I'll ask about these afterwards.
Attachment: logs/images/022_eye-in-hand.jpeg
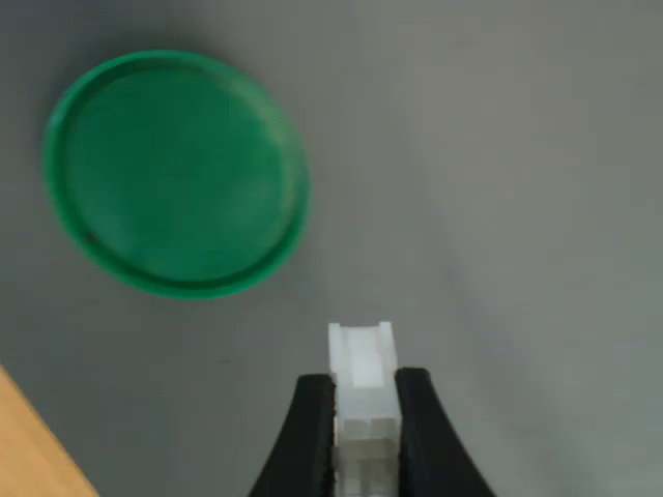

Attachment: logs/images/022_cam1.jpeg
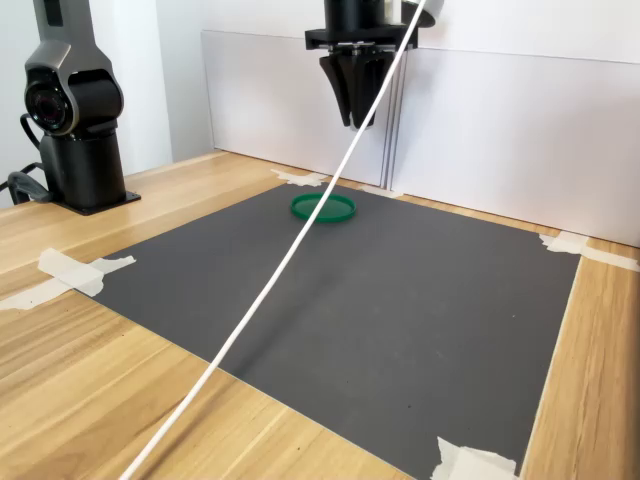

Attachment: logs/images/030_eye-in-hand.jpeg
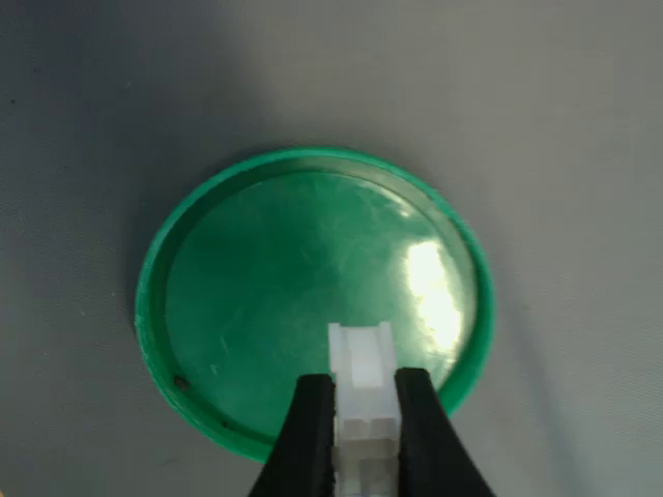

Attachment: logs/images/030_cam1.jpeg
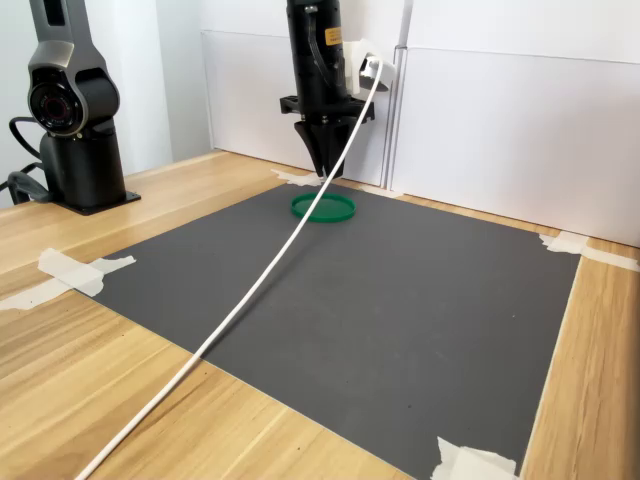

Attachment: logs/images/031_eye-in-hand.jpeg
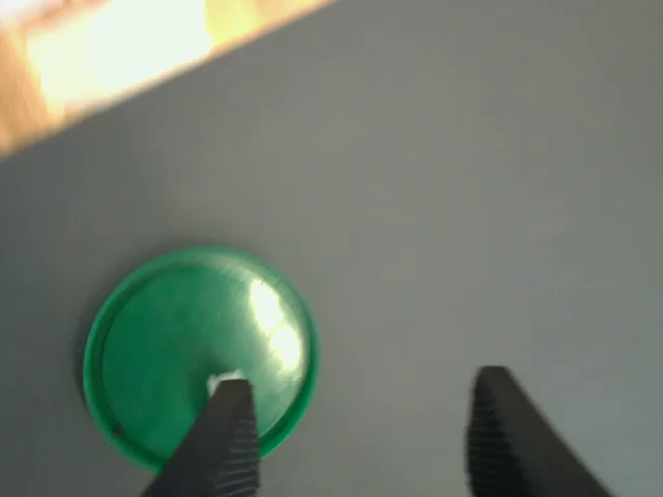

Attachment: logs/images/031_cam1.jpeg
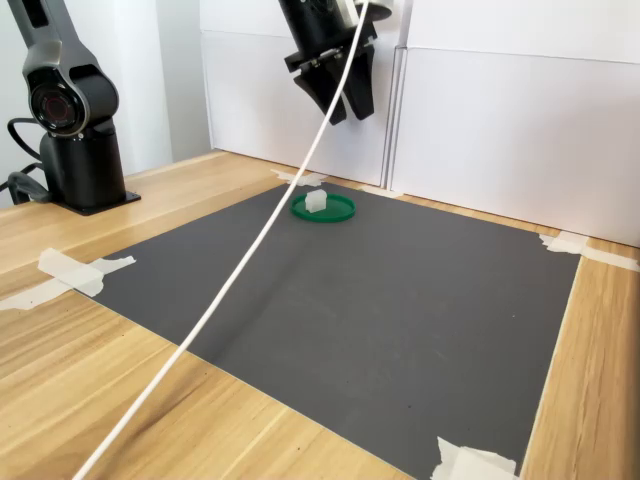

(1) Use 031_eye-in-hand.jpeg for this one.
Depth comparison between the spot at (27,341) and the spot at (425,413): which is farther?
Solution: Of the two, the spot at (27,341) and the spot at (425,413), the farther is the spot at (425,413).
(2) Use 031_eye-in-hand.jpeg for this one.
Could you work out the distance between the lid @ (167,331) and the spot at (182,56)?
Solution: The direct distance between the lid @ (167,331) and the spot at (182,56) works out to 10.4 centimetres.
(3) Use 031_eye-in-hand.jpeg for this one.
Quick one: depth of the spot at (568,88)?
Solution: The range from the camera to the spot at (568,88) is 27.6 centimetres.
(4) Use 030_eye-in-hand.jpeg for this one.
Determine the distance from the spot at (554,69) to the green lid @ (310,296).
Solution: Measured in 3D, the distance from the spot at (554,69) to the green lid @ (310,296) is 7.7 centimetres.
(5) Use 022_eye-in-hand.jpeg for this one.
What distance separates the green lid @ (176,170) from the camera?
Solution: The camera is separated from the green lid @ (176,170) by 21.8 centimetres.
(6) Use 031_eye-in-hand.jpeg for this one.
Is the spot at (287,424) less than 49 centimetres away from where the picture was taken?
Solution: yes
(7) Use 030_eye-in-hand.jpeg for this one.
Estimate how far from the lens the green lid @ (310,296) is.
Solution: The range from the camera to the green lid @ (310,296) is 15.6 centimetres.
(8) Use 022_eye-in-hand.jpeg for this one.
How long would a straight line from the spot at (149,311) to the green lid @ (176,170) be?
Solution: The distance separating the spot at (149,311) and the green lid @ (176,170) is roughly 5.8 centimetres.
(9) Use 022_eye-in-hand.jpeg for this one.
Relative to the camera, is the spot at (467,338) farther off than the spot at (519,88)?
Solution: yes
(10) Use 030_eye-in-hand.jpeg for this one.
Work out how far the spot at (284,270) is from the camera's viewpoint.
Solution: Relative to the camera, the spot at (284,270) sits at a depth of 15.4 centimetres.
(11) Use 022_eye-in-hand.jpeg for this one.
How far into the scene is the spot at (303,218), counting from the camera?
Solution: Seen from the camera, the spot at (303,218) lies at a depth of 22.3 centimetres.
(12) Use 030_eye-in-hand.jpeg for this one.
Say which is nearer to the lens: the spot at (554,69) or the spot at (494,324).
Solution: Measured from the camera, the closer of the spot at (554,69) and the spot at (494,324) is the spot at (554,69).
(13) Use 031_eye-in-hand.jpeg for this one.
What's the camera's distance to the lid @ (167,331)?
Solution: From the look of it, the lid @ (167,331) is 24.2 centimetres from the camera.
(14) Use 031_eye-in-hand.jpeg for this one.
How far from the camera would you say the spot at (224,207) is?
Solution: In camera coordinates, the spot at (224,207) has a depth of 24.4 centimetres.
